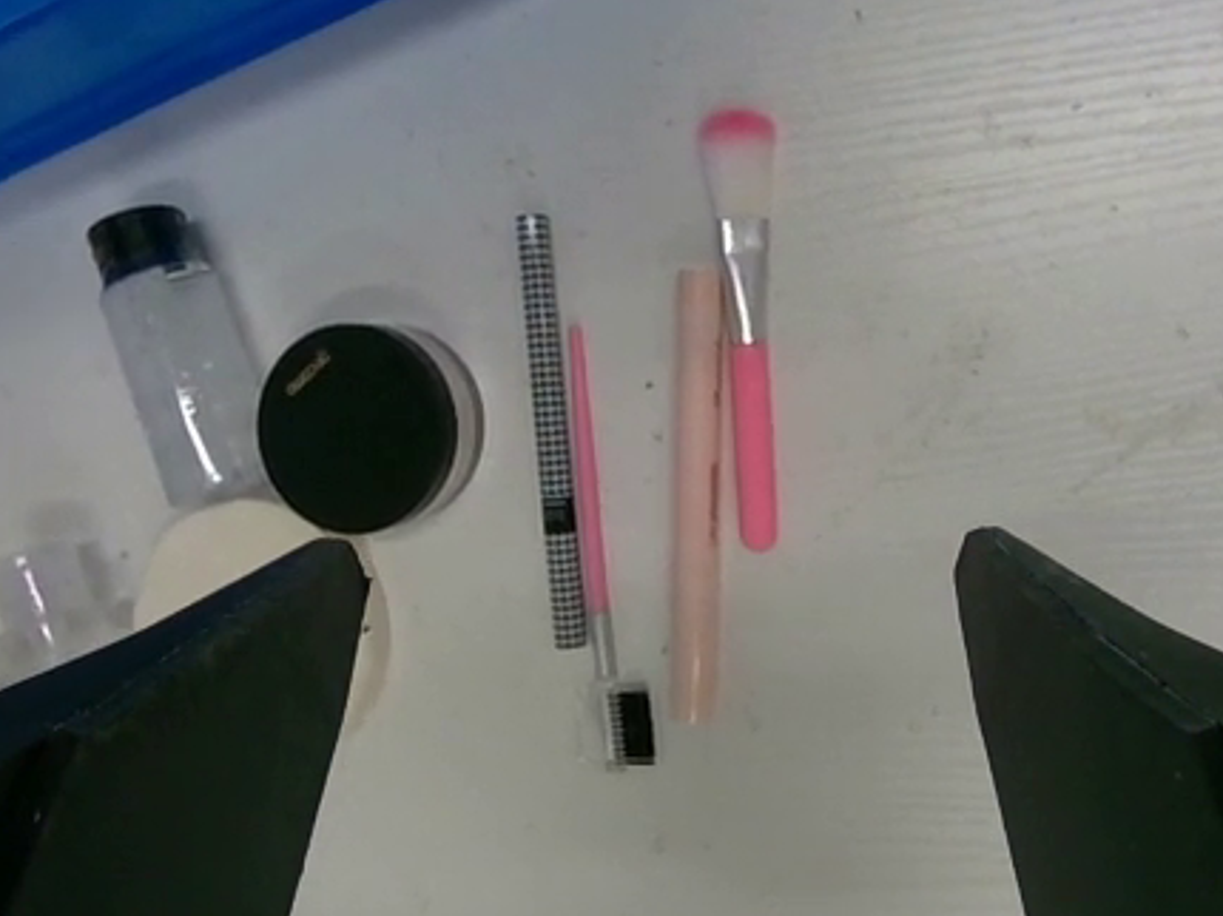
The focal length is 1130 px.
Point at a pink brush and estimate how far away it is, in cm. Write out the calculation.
Pixel: (738, 137)
Endpoints: (737, 109), (741, 536)
Apparent size = sqrt((741 - 737)^2 + (536 - 109)^2) = 427 px
Actual size ≈ 12.0 cm
Depth = focal length * actual size / apparent size = 1130 * 12.0 / 427 = 31.8 cm
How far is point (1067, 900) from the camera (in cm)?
10.6
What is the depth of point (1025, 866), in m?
0.121
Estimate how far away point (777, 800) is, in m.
0.327
